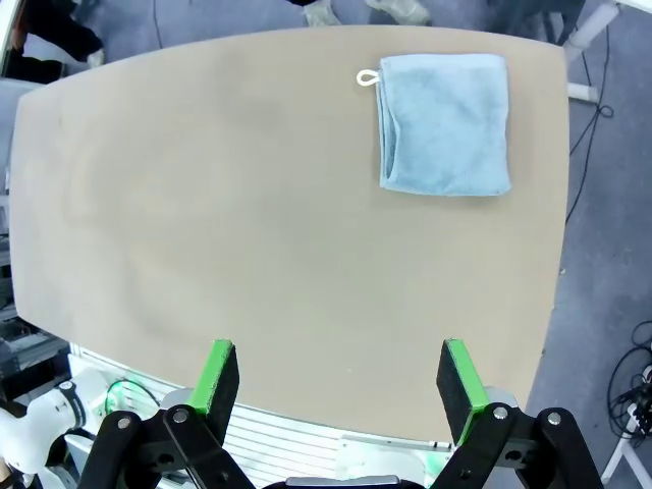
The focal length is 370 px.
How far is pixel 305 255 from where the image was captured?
20.22 inches

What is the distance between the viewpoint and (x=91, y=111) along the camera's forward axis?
1.938 feet

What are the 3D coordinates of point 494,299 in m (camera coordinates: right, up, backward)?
(0.221, -0.063, -0.455)

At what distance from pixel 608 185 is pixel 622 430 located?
3.788ft

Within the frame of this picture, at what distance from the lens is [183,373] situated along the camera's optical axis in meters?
0.599

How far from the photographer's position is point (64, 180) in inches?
24.75

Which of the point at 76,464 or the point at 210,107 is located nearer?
the point at 210,107

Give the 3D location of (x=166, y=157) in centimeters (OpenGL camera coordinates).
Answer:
(-26.5, 15.5, -55.4)

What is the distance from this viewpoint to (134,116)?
1.847 feet

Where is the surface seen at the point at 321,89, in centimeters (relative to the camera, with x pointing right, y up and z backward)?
(-0.9, 22.6, -48.0)

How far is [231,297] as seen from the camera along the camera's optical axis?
1.813 ft

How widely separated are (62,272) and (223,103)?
52.1cm

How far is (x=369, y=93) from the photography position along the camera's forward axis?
46.5 cm

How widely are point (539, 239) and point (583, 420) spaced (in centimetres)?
142.1

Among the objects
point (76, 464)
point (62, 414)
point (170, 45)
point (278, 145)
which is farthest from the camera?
point (170, 45)

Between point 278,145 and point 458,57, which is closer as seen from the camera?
point 458,57

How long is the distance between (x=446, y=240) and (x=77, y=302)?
2.379 ft

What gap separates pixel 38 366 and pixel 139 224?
2352mm

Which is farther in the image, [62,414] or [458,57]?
[62,414]

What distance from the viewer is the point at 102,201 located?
0.603 m

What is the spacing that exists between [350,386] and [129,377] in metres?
0.642

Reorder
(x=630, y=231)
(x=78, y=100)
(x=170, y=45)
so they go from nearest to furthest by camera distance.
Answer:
1. (x=78, y=100)
2. (x=630, y=231)
3. (x=170, y=45)

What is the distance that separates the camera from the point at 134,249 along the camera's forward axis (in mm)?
593
